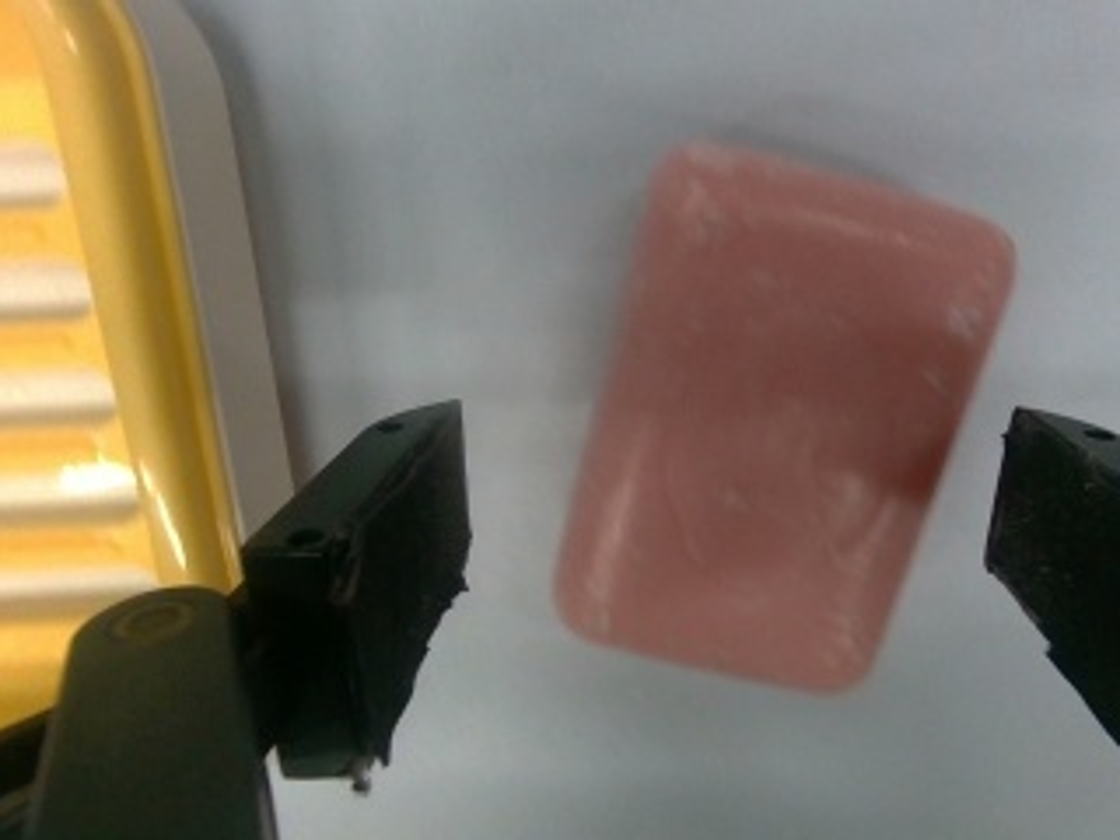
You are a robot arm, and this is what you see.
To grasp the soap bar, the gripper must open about 0.050 m.
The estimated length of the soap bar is 0.075 m.
